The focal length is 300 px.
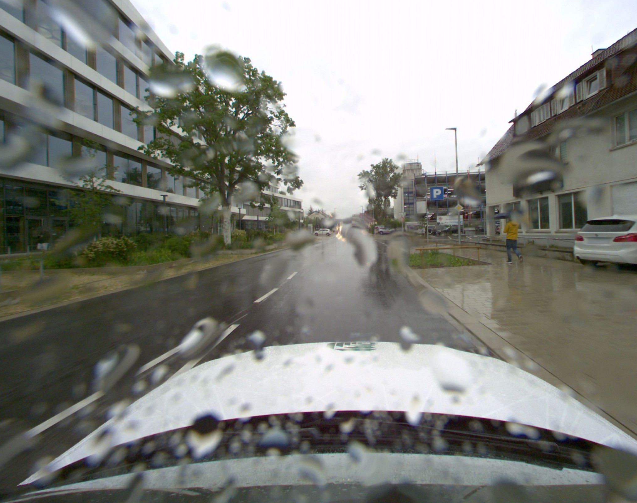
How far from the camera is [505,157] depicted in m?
20.1

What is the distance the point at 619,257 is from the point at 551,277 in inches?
74.7

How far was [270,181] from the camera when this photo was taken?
81.4 ft

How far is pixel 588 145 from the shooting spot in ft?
42.4

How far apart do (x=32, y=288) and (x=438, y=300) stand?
10.5 m

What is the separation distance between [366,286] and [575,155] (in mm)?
14270

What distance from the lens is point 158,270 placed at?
12.1m

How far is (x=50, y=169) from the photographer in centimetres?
2379

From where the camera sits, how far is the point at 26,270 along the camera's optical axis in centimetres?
1224

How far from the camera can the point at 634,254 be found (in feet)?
23.4

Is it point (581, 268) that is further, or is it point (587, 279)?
point (581, 268)

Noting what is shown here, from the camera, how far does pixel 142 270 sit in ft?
37.8

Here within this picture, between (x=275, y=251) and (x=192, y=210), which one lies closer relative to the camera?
(x=275, y=251)

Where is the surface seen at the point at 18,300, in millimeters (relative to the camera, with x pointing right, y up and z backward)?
(-6425, -1006, -7257)

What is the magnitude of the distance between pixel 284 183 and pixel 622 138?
21.0m

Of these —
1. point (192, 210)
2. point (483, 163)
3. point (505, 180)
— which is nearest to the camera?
point (505, 180)

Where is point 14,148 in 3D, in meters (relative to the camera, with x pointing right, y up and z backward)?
(-20.30, 6.95, -21.84)

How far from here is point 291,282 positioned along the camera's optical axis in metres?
8.77

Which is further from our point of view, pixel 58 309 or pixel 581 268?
pixel 581 268

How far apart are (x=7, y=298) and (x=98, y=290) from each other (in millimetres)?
1631

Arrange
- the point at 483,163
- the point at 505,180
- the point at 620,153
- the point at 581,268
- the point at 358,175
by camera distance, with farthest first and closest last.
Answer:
the point at 358,175 > the point at 483,163 > the point at 505,180 > the point at 620,153 > the point at 581,268

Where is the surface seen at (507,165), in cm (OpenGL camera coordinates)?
(1395, 627, -2046)

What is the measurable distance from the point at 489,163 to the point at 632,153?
11942mm
